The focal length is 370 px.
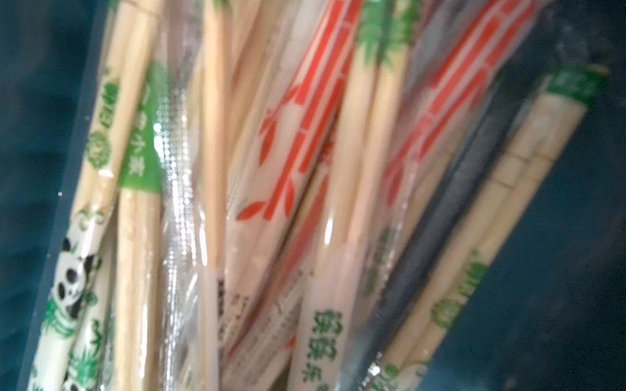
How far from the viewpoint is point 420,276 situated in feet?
0.349

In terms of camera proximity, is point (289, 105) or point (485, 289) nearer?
point (289, 105)

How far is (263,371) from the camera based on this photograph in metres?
0.091

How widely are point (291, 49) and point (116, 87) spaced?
3.7 centimetres

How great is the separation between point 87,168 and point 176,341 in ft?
0.145

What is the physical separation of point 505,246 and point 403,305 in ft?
0.091

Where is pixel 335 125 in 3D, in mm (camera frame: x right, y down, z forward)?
(4, -14, 84)

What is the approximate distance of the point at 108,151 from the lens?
0.239 feet

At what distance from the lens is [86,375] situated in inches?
3.34

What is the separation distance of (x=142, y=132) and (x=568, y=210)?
0.100 meters

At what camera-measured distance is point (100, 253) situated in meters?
0.080

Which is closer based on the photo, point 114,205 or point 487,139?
point 114,205

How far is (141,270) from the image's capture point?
0.079 meters

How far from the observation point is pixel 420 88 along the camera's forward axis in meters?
0.090

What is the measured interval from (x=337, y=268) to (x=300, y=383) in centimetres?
2.9

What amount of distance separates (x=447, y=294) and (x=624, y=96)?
51 mm

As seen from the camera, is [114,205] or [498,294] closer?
[114,205]

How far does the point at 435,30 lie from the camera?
87 millimetres

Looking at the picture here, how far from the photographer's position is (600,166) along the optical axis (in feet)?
0.330

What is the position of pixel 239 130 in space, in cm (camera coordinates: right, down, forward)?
(-1.7, -1.3, 8.0)

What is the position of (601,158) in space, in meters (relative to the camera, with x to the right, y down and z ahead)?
(0.060, -0.007, 0.100)
